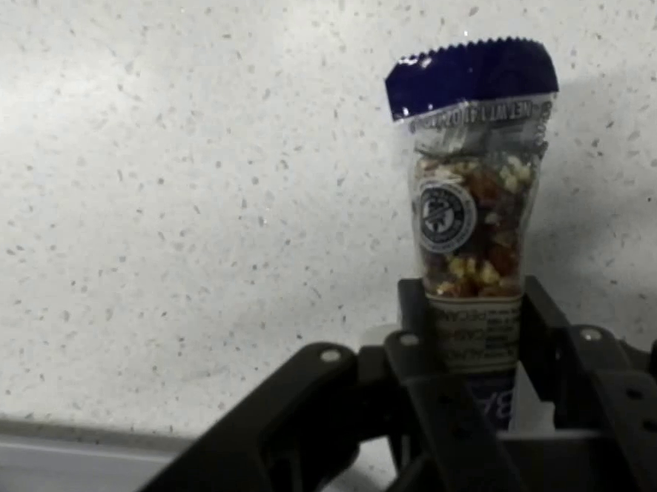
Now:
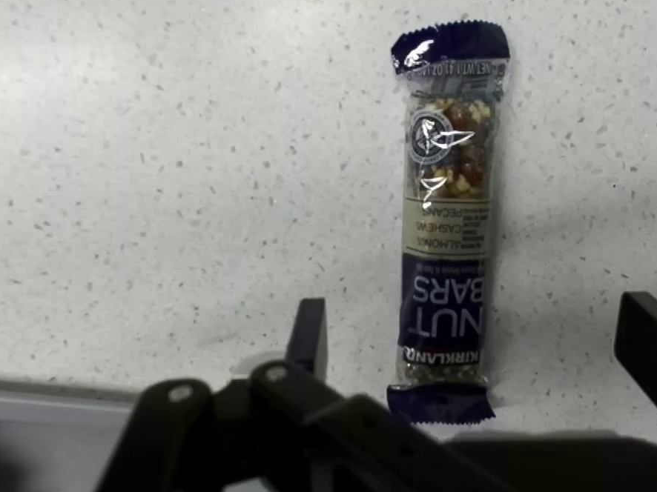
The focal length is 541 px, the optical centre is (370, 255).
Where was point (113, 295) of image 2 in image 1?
[91, 325]
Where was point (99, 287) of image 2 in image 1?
[77, 317]
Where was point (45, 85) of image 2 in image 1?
[15, 98]
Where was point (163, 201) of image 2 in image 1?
[143, 222]
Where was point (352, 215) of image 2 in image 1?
[351, 236]
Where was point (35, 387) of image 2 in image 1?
[11, 424]
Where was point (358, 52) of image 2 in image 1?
[355, 54]
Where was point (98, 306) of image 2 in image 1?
[75, 337]
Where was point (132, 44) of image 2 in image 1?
[107, 52]
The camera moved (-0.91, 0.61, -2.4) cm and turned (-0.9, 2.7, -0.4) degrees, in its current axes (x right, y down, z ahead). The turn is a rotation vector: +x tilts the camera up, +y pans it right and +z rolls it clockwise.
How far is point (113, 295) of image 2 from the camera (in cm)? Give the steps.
Same point in image 1: (91, 325)
Lens distortion: small
Without the rotation = (91, 325) rotated by (0.9, -2.7, 0.4) degrees = (58, 316)
Shift in x = 58 - 113 = -55 px
Pixels from centre = 58 - 370 = -312 px
Depth = (focal length × move right - pixels from centre × move ahead) / shift = (541 × (-0.91) - (-312) × (-2.4)) / (-55) = (-492.31 - 748.8) / (-55) = -1241.11 / (-55) = 22.6 cm
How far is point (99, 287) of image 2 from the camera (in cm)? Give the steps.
Same point in image 1: (77, 317)
Lens distortion: small
Without the rotation = (77, 317) rotated by (0.9, -2.7, 0.4) degrees = (43, 308)
Shift in x = 43 - 99 = -56 px
Pixels from centre = 43 - 370 = -327 px
Depth = (focal length × move right - pixels from centre × move ahead) / shift = (541 × (-0.91) - (-327) × (-2.4)) / (-56) = (-492.31 - 784.8) / (-56) = -1277.11 / (-56) = 22.8 cm
